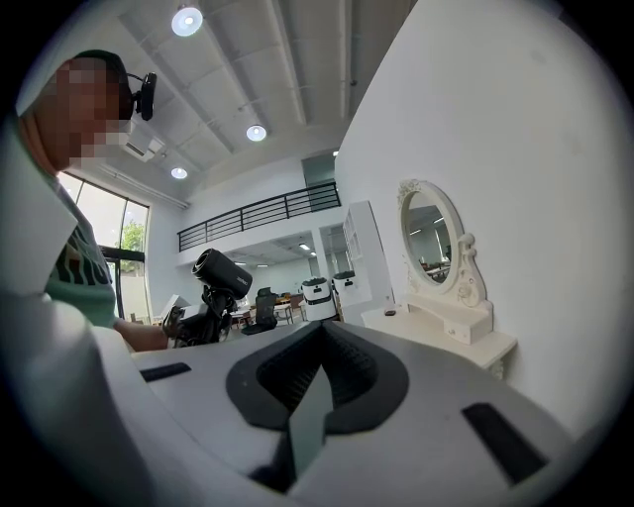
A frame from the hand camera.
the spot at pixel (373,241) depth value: 1.65 m
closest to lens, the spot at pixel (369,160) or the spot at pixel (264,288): the spot at pixel (369,160)
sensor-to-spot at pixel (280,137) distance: 4.41 m
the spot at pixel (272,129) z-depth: 4.12 m
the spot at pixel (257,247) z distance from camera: 4.32 m
